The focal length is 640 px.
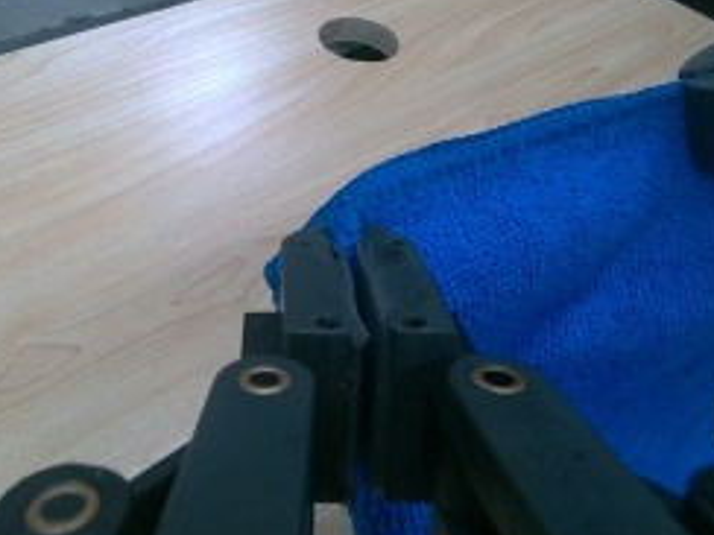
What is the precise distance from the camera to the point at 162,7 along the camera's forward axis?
1401 millimetres

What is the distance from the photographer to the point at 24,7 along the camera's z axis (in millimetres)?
1293

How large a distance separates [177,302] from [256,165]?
0.087m

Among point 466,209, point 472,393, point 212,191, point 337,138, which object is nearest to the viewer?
point 472,393

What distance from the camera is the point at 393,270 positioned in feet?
0.298

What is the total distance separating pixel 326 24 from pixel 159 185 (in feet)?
0.572

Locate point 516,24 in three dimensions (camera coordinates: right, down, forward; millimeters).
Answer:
(104, -161, 429)

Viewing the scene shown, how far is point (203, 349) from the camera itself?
230mm

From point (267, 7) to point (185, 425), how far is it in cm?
28.2

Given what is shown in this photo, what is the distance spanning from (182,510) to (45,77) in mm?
320

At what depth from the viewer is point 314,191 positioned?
0.294m

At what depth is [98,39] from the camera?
33.6 cm

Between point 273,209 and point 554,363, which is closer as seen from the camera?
point 554,363

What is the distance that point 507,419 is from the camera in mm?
64

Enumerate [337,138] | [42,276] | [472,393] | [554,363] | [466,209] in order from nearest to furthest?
[472,393], [466,209], [554,363], [42,276], [337,138]

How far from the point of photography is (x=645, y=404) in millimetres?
171

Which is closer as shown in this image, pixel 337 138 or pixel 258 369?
pixel 258 369

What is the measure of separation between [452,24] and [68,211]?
0.276 metres

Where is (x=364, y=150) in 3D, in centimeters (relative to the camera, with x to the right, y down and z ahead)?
(0.3, -5.9, 31.9)

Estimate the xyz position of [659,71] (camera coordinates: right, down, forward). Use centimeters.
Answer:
(18.9, -12.4, 42.1)

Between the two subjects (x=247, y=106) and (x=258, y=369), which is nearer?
(x=258, y=369)

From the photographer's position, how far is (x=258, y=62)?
0.349m

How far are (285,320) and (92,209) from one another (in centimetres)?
21.2
